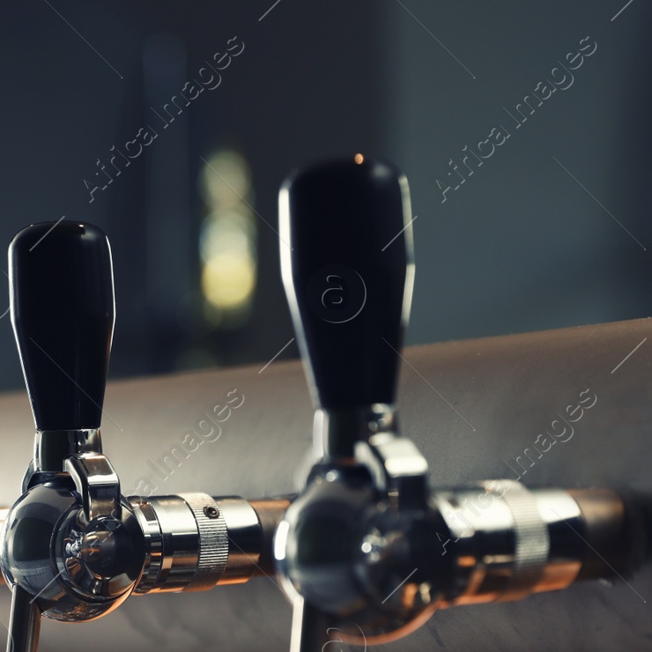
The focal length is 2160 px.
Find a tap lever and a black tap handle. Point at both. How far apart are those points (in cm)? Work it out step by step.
Tap lever: at (351, 422), depth ≈ 70.6 cm
Black tap handle: at (348, 277), depth ≈ 70.4 cm
Difference across the image ≈ 4.7 cm
Depth difference = 70.6 - 70.4 = 0.2 cm
Straight-line distance = sqrt(difference across the image^2 + depth difference^2) = sqrt(4.7^2 + 0.2^2) = 4.7 cm
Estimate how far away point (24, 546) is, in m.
0.75
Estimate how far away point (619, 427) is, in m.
0.78
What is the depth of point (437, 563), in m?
0.69
